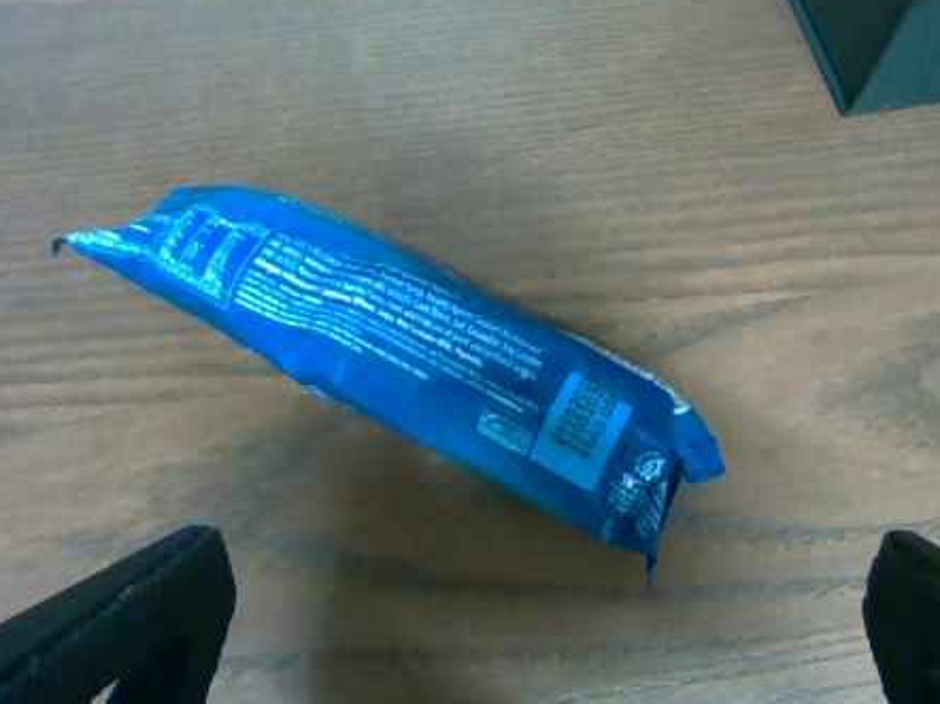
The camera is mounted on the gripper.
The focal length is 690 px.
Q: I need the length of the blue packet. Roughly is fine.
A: 0.15 metres
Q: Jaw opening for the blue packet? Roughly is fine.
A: 0.04 metres
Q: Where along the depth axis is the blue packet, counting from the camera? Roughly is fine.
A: 0.18 metres
